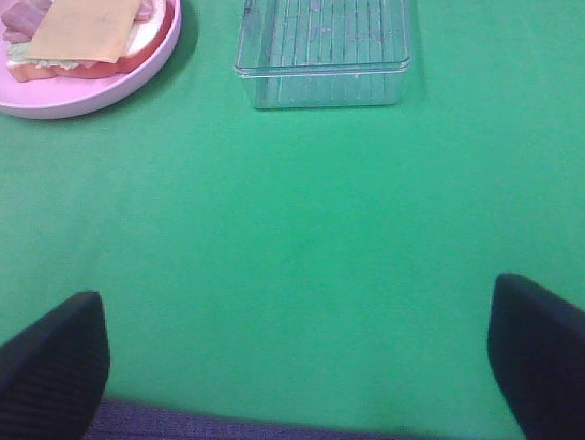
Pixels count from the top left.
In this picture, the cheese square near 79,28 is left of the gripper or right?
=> Left.
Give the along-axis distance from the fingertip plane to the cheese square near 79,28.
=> 39.7 centimeters.
